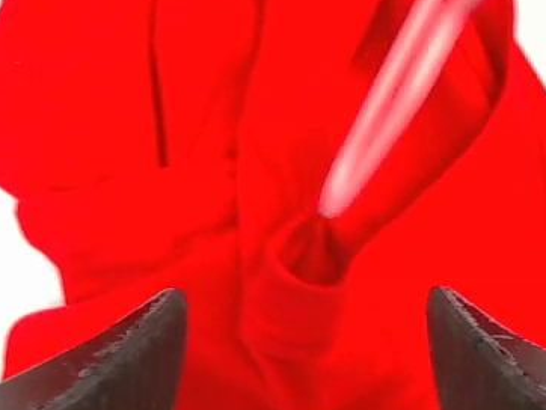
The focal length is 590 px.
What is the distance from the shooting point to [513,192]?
196 mm

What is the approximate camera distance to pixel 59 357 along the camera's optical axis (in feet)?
0.331

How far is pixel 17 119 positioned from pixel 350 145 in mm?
123

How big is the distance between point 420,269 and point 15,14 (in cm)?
16.8

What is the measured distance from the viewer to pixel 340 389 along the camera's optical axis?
185mm

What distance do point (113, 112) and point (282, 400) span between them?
0.389 ft

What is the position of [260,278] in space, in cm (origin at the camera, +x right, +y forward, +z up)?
(-0.4, 16.9, -2.1)

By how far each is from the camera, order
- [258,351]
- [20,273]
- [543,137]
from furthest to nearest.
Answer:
1. [20,273]
2. [543,137]
3. [258,351]

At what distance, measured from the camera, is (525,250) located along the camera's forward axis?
195 millimetres

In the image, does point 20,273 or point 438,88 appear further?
point 20,273

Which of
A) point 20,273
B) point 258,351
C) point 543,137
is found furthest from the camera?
point 20,273

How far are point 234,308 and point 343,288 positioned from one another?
0.050 m

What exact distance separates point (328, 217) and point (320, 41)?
0.066m

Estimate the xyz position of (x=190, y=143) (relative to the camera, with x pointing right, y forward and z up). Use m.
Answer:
(-0.030, 0.218, 0.022)

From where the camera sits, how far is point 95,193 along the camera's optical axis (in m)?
0.218

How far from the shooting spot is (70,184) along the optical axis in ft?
0.724

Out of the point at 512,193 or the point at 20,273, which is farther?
the point at 20,273

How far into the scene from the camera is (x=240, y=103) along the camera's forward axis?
0.731 feet

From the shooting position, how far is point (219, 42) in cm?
22.7

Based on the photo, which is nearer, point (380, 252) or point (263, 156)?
point (380, 252)

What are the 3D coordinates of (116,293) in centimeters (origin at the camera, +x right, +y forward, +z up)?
(-5.7, 21.9, -3.3)

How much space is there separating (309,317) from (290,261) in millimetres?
21

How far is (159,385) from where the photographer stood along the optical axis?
12.4 cm
